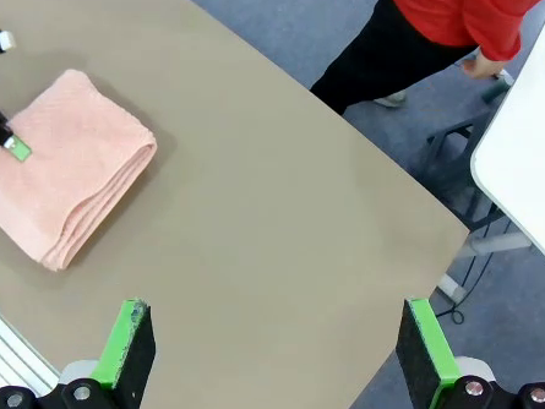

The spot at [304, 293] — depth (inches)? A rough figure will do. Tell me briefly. It's roughly 26 inches from the lens.
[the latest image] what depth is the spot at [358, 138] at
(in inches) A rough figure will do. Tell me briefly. 28 inches from the camera.
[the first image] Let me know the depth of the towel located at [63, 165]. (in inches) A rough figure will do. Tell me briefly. Roughly 23 inches.
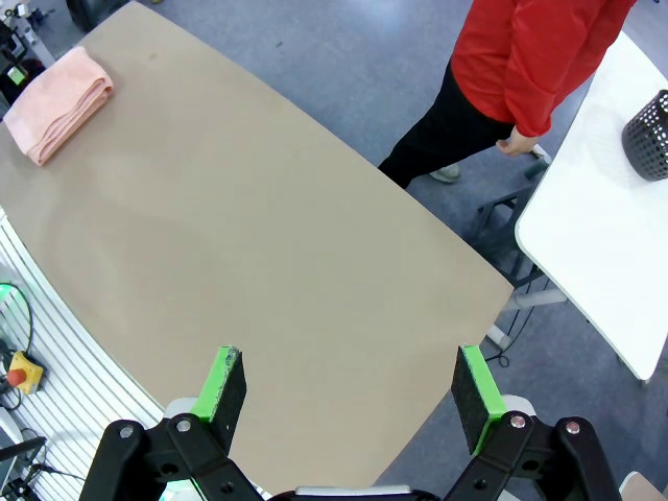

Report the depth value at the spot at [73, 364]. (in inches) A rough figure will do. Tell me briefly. About 28 inches.
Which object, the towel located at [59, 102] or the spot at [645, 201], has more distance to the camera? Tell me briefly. The farther one is the spot at [645, 201].
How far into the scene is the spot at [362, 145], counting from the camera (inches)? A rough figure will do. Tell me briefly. Maybe 67 inches.
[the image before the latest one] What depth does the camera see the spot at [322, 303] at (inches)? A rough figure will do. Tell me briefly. Looks like 26 inches.
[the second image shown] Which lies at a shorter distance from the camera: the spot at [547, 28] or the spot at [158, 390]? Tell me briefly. The spot at [547, 28] is in front.
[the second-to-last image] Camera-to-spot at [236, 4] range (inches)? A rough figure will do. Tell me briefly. The depth is 68 inches.
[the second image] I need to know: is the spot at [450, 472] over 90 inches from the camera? no
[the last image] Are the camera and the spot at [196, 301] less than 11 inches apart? no
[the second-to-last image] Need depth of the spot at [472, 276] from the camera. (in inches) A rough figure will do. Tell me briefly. About 66 inches.
